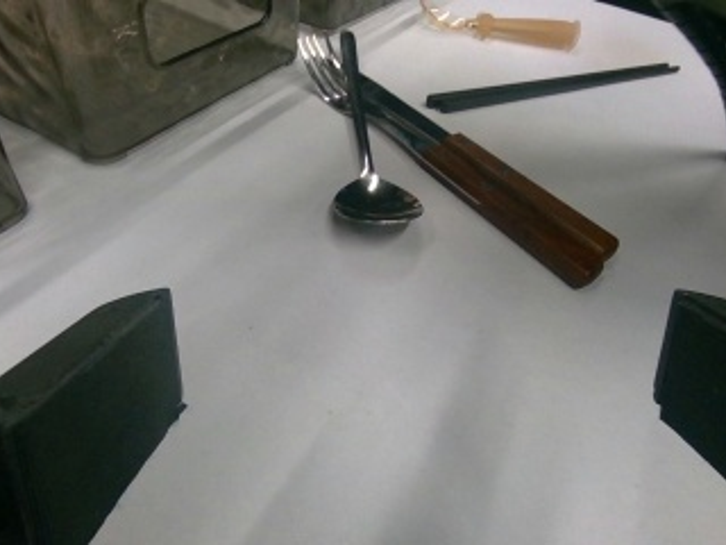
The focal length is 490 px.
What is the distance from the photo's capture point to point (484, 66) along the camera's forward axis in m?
0.333

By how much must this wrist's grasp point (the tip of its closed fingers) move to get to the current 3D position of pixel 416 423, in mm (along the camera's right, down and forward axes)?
(4, 39, 34)

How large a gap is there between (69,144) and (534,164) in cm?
21.8

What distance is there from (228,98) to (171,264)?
11.8 cm

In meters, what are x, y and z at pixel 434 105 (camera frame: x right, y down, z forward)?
(0.041, -0.096, 0.281)

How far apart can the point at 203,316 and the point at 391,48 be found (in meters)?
0.247

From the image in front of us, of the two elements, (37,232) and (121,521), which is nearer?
(121,521)

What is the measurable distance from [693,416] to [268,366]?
0.111 meters

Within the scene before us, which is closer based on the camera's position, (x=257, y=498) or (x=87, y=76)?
(x=257, y=498)

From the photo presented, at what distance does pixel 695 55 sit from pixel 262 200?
420 mm

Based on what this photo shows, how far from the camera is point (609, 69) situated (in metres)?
0.363

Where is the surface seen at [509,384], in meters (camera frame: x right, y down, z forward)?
(0.048, 0.037, 0.160)

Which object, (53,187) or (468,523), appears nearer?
(468,523)

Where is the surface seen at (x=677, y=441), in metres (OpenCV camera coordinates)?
(0.100, 0.054, 0.154)

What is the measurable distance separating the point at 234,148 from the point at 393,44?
169mm

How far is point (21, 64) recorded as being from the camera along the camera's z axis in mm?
188

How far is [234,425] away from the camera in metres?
0.138

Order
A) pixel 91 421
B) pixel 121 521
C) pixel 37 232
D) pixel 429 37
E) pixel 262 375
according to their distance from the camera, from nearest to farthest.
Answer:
pixel 91 421 → pixel 121 521 → pixel 262 375 → pixel 37 232 → pixel 429 37

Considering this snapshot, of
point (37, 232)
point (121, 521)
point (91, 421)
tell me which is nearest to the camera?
point (91, 421)

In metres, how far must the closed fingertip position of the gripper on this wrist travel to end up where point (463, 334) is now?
0.066

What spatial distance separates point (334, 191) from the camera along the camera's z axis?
21.6 cm

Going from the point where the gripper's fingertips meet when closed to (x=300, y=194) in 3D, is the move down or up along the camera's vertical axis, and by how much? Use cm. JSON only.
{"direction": "up", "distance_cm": 4.0}

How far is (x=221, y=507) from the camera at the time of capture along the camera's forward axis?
12.3 centimetres

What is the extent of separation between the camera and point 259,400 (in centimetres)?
14.5

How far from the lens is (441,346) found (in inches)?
6.57

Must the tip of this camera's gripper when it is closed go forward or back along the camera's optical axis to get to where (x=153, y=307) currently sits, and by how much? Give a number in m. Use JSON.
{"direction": "back", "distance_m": 0.037}

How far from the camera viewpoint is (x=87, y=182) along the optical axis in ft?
0.652
